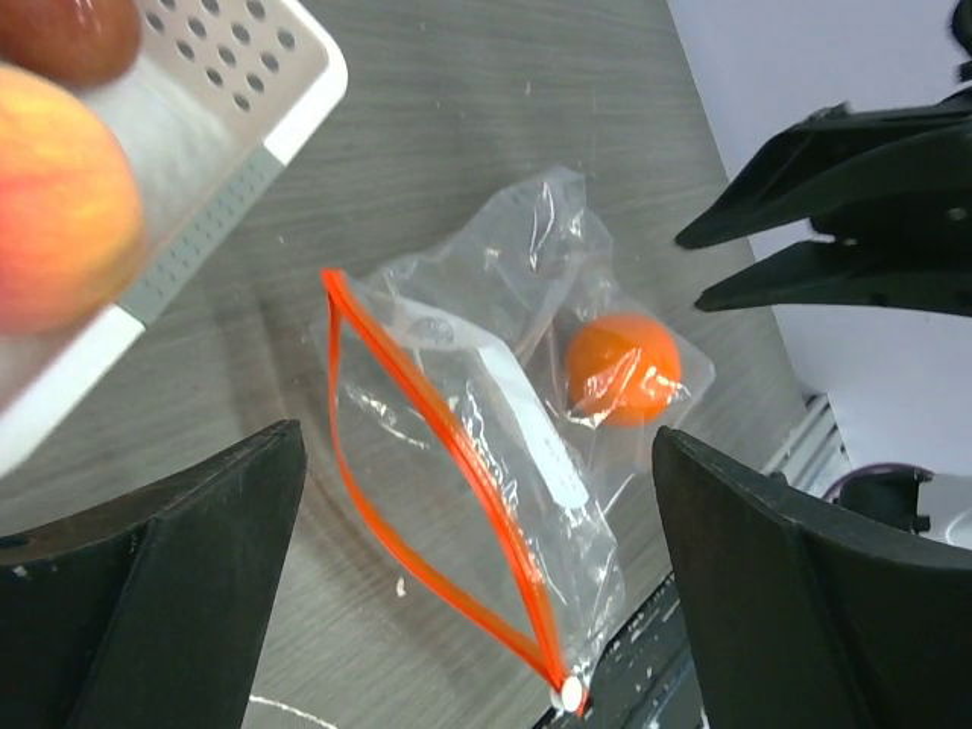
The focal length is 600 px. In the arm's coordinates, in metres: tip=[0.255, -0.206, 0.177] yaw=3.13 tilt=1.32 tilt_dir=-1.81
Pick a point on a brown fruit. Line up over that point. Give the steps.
Brown fruit: at (72, 41)
Where the gripper would land: (244, 497)
Gap right in the image ≈ -0.104 m
Gap up in the image ≈ 0.151 m
Image right, in the arm's axes = (cos(yaw), sin(yaw)) = (cos(3.13), sin(3.13)) = (-1.000, 0.012)
Image up, in the arm's axes = (-sin(yaw), cos(yaw)) = (-0.012, -1.000)
Move = gap right × image right + gap up × image up = -0.104 × (-1.000, 0.012) + 0.151 × (-0.012, -1.000) = (0.102, -0.152) m
Goal = tip + move = (0.255, -0.206) + (0.102, -0.152) = (0.357, -0.358) m
Distance to move = √(0.102² + (-0.152)²) = 0.183 m
Lined up before moving (within 0.02 m)? 0.183 ≥ 0.02, so no
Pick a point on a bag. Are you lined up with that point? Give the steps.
Bag: at (483, 357)
Where the gripper would land: (244, 497)
Gap right in the image ≈ 0.059 m
Gap up in the image ≈ 0.056 m
Image right, in the arm's axes = (cos(yaw), sin(yaw)) = (cos(3.13), sin(3.13)) = (-1.000, 0.012)
Image up, in the arm's axes = (-sin(yaw), cos(yaw)) = (-0.012, -1.000)
Move = gap right × image right + gap up × image up = 0.059 × (-1.000, 0.012) + 0.056 × (-0.012, -1.000) = (-0.060, -0.055) m
Goal = tip + move = (0.255, -0.206) + (-0.060, -0.055) = (0.195, -0.261) m
Distance to move = √((-0.060)² + (-0.055)²) = 0.081 m
Lined up (within 0.02 m)? 0.081 ≥ 0.02, so no
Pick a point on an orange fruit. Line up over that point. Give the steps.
Orange fruit: at (623, 363)
Where the gripper would land: (244, 497)
Gap right in the image ≈ 0.198 m
Gap up in the image ≈ 0.095 m
Image right, in the arm's axes = (cos(yaw), sin(yaw)) = (cos(3.13), sin(3.13)) = (-1.000, 0.012)
Image up, in the arm's axes = (-sin(yaw), cos(yaw)) = (-0.012, -1.000)
Move = gap right × image right + gap up × image up = 0.198 × (-1.000, 0.012) + 0.095 × (-0.012, -1.000) = (-0.199, -0.093) m
Goal = tip + move = (0.255, -0.206) + (-0.199, -0.093) = (0.056, -0.299) m
Distance to move = √((-0.199)² + (-0.093)²) = 0.220 m
Lined up before moving (within 0.02 m)? 0.220 ≥ 0.02, so no
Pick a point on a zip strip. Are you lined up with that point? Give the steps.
Zip strip: at (544, 659)
Where the gripper would land: (244, 497)
Gap right in the image ≈ 0.135 m
Gap up in the image ≈ -0.069 m
Image right, in the arm's axes = (cos(yaw), sin(yaw)) = (cos(3.13), sin(3.13)) = (-1.000, 0.012)
Image up, in the arm's axes = (-sin(yaw), cos(yaw)) = (-0.012, -1.000)
Move = gap right × image right + gap up × image up = 0.135 × (-1.000, 0.012) + (-0.069) × (-0.012, -1.000) = (-0.134, 0.071) m
Goal = tip + move = (0.255, -0.206) + (-0.134, 0.071) = (0.121, -0.135) m
Distance to move = √((-0.134)² + 0.071²) = 0.152 m
Lined up (within 0.02 m)? 0.152 ≥ 0.02, so no
